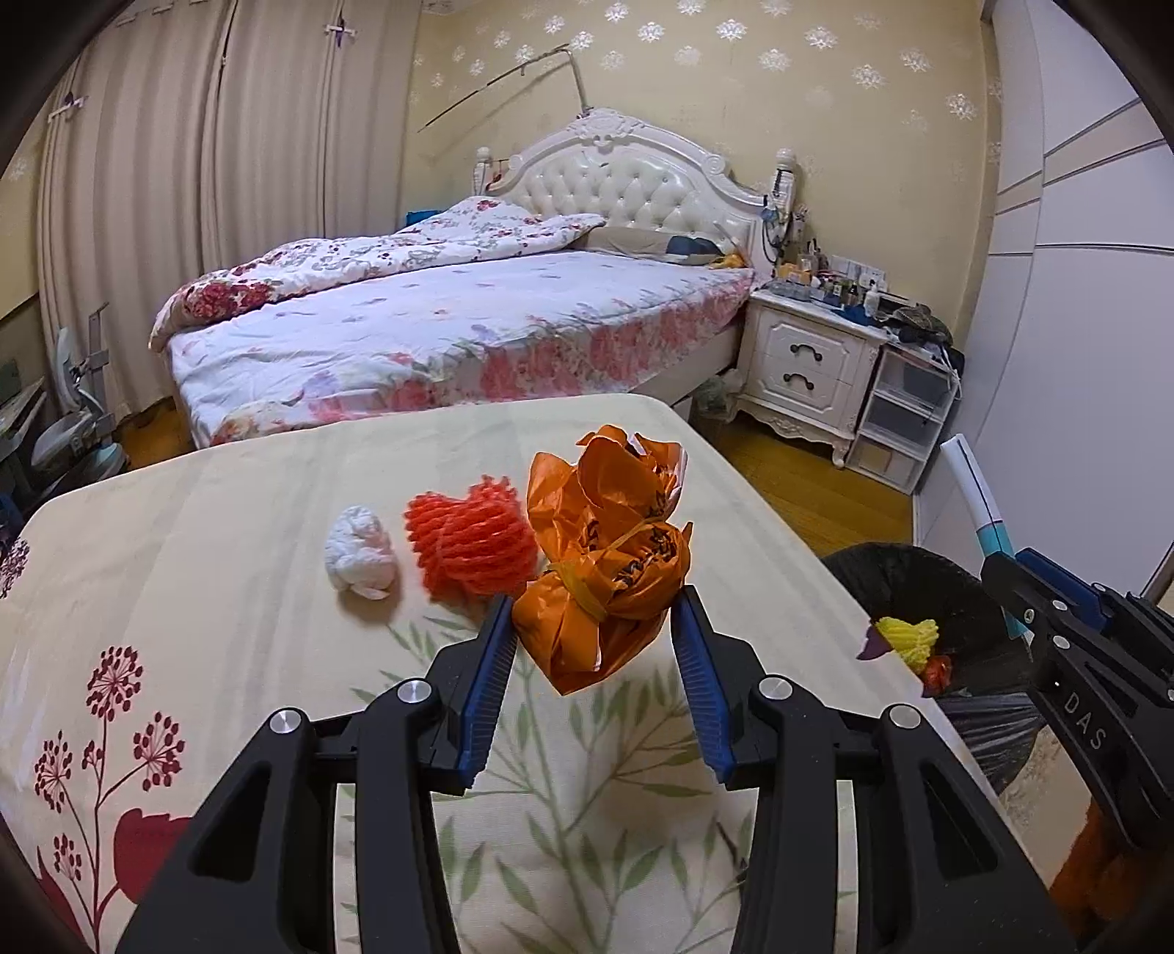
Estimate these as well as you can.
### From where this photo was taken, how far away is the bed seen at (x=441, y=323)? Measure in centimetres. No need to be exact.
66

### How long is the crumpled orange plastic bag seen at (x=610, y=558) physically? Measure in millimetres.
66

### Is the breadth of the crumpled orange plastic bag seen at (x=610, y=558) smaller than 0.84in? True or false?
false

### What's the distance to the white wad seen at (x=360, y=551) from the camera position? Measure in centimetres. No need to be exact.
19

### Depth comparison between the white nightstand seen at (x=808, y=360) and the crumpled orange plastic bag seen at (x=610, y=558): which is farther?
white nightstand

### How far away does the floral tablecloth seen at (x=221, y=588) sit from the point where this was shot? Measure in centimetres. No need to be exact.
19

